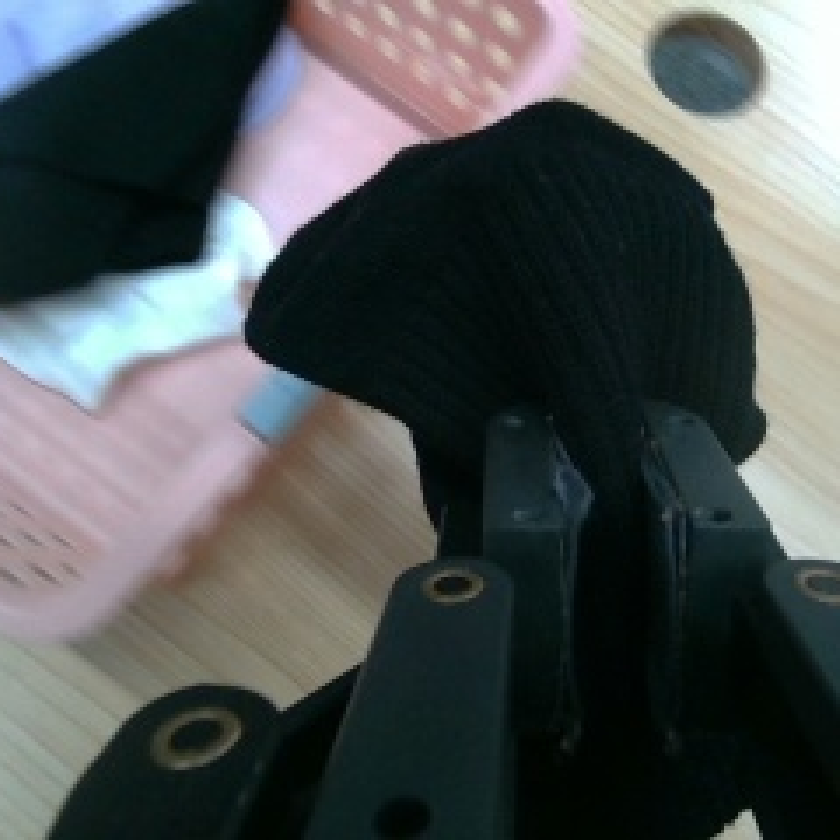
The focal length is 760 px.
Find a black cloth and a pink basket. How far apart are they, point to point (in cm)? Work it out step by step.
Black cloth: at (54, 194), depth ≈ 24.1 cm
Pink basket: at (36, 498), depth ≈ 24.5 cm
Difference in the image plane ≈ 9.8 cm
Depth difference = 24.5 - 24.1 = 0.4 cm
Distance = √(difference in the image plane² + depth difference²) = √(9.8² + 0.4²) = 9.8 cm
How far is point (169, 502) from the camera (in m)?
0.17
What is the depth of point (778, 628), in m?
0.07
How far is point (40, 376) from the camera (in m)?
0.25
